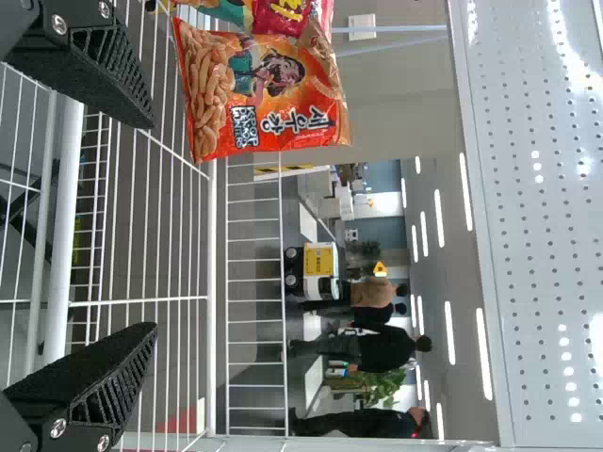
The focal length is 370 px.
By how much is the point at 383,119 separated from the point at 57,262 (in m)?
1.66

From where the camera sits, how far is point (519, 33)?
1.593ft

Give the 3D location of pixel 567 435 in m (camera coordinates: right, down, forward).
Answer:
(0.274, 0.223, 0.386)

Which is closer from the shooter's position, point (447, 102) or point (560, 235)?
point (560, 235)

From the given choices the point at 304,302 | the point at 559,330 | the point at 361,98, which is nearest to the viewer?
the point at 559,330

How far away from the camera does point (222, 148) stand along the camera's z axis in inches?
18.34

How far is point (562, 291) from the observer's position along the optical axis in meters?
0.42

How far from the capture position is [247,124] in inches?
18.20

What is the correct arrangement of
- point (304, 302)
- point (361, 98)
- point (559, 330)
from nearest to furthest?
1. point (559, 330)
2. point (361, 98)
3. point (304, 302)

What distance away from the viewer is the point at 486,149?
0.47m

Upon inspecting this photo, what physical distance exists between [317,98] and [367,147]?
1610mm

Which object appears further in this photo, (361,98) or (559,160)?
(361,98)

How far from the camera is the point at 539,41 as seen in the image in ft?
1.57

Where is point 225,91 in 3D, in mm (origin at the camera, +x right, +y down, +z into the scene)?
(-96, -159, 445)

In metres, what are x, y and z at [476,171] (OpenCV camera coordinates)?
(0.213, -0.065, 0.461)

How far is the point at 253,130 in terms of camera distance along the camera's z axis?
467 millimetres

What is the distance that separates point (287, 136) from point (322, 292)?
13.505 ft

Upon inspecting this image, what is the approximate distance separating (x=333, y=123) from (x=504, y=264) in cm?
27.3

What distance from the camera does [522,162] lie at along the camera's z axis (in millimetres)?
456

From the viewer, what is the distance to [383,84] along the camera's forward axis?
1583mm

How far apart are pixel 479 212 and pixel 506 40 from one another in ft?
0.78

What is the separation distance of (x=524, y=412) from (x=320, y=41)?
493 mm

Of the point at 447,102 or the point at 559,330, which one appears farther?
the point at 447,102
